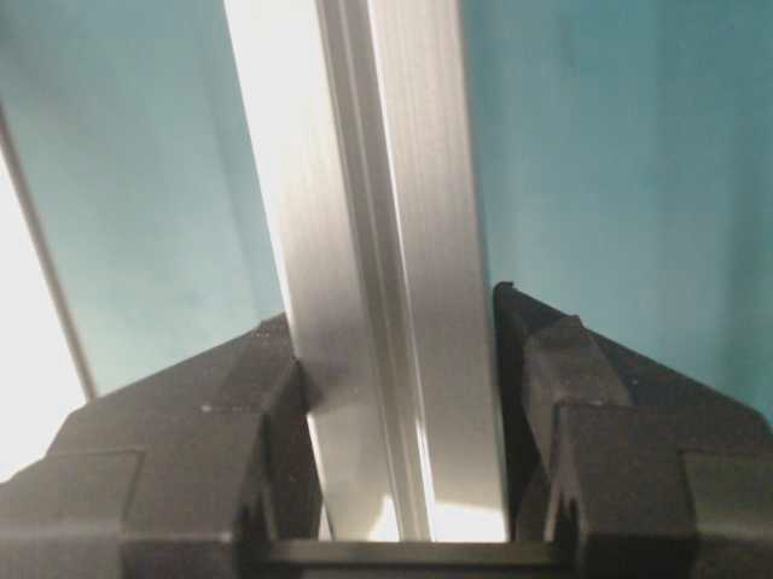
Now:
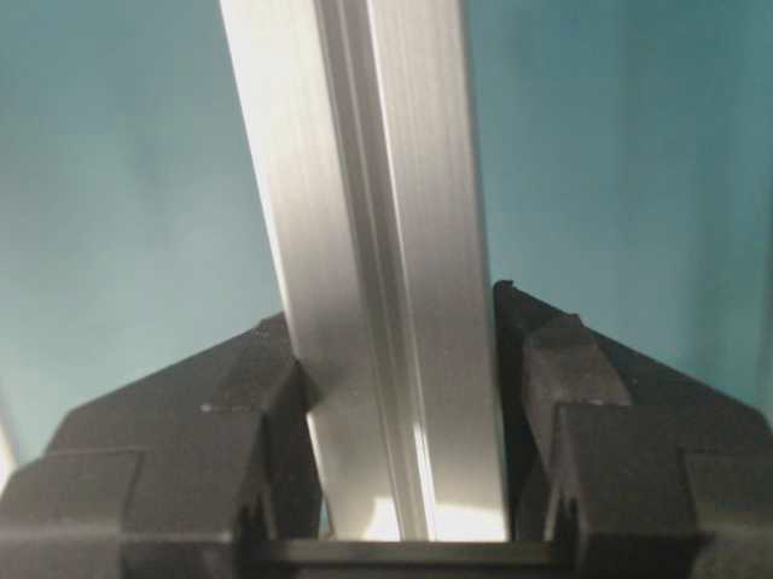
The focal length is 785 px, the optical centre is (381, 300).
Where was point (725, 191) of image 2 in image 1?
[752, 181]
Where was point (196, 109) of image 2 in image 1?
hidden
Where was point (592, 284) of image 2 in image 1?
[631, 265]
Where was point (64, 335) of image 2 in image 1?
[157, 305]
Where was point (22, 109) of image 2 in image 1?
[134, 102]
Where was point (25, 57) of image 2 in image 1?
[140, 57]
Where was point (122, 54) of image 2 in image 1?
[223, 56]
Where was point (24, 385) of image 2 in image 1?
[119, 349]
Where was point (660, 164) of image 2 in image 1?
[694, 157]
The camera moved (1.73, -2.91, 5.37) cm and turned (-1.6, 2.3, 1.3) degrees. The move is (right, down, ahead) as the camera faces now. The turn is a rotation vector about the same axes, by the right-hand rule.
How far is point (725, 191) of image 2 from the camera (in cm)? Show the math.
In image 1: (752, 181)
Lens distortion: small
Corrected for the turn = (752, 181) rotated by (1.6, -2.3, -1.3) degrees = (713, 153)
Shift in y = 153 - 191 = -38 px
Pixels from centre = 153 - 300 = -147 px
Depth = (focal length * move down - pixels from centre * move ahead) / shift = (785 * (-2.91) - (-147) * 5.37) / (-38) = (-2284.35 - (-789.39)) / (-38) = -1494.96 / (-38) = 39.3 cm
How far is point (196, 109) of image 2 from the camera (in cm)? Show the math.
In image 1: hidden, so can't triangulate
Depth by eye ≈ 40.2 cm
